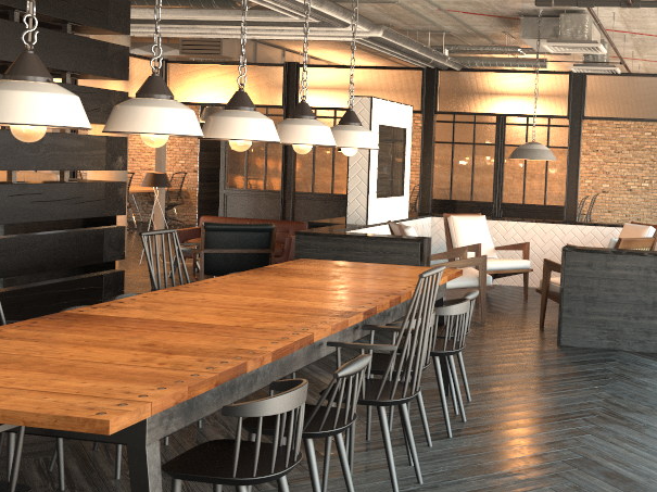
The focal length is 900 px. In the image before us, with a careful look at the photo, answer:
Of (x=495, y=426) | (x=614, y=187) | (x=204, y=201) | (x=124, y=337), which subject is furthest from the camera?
(x=204, y=201)

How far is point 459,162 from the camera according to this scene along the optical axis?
12.9 metres

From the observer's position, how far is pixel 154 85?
3.60 meters

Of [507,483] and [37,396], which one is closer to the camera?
[37,396]

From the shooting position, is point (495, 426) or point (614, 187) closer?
point (495, 426)

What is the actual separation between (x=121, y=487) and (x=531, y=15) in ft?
22.5

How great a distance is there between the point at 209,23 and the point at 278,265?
3.88m

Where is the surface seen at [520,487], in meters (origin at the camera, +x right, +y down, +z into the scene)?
(0.90, 1.13, 4.17)

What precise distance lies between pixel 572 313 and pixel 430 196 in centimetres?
490

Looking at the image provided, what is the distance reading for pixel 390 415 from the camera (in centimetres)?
507

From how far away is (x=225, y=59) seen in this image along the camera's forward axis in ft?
42.1

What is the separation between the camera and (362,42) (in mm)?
9770

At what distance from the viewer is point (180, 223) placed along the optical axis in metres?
19.1

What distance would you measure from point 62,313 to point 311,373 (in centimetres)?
255

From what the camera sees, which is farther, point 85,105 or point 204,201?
point 204,201

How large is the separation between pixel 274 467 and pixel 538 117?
917 cm

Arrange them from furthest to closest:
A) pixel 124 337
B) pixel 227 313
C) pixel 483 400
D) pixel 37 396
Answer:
pixel 483 400, pixel 227 313, pixel 124 337, pixel 37 396

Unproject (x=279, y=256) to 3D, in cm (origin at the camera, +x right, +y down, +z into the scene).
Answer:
(-55, 13, 1166)

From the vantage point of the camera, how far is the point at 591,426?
201 inches

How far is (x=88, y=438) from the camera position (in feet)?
9.48

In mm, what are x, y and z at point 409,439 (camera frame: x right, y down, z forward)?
(389, 896, 4233)

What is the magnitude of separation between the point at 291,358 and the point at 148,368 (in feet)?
2.29

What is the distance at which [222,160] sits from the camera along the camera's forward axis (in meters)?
14.4
